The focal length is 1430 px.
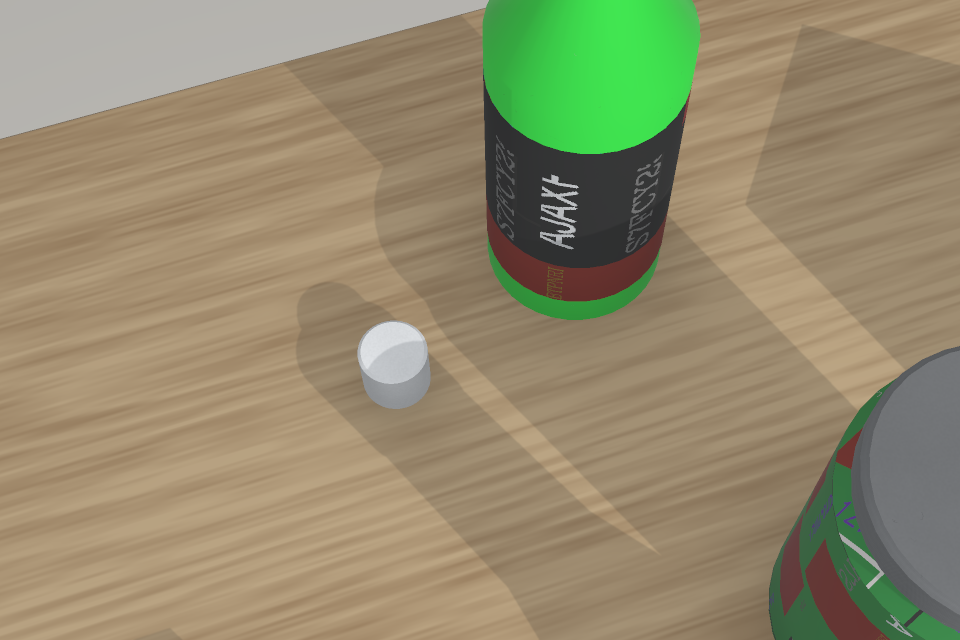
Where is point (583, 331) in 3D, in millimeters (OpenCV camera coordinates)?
(39, 4, 536)

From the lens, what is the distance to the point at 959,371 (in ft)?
1.251

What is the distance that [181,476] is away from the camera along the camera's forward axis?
1.683ft

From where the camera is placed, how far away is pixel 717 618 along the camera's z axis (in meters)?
0.486

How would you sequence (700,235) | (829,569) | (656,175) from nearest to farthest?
(829,569), (656,175), (700,235)

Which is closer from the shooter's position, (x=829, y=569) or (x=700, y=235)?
(x=829, y=569)

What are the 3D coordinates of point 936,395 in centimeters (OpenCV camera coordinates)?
(12.1, 2.0, 37.8)

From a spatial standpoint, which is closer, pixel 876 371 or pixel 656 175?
pixel 656 175

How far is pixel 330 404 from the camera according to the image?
525 millimetres

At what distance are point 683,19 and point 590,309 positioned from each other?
139mm

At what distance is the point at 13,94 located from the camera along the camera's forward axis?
69.06 inches

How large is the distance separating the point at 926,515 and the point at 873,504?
0.044 ft

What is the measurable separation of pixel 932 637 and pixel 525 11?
205 mm

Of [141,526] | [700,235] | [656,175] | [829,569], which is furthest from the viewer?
[700,235]

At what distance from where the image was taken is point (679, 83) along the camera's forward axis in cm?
42.7

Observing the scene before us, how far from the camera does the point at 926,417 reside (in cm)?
37.6

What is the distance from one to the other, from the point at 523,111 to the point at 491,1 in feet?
0.120

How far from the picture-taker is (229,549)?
1.642 feet

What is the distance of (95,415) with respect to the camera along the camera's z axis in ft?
1.720

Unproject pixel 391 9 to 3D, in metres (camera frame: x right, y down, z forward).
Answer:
(-0.112, -0.391, 1.803)

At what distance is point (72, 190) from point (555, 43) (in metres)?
0.243

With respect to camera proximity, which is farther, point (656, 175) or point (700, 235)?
point (700, 235)

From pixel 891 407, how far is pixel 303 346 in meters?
0.236
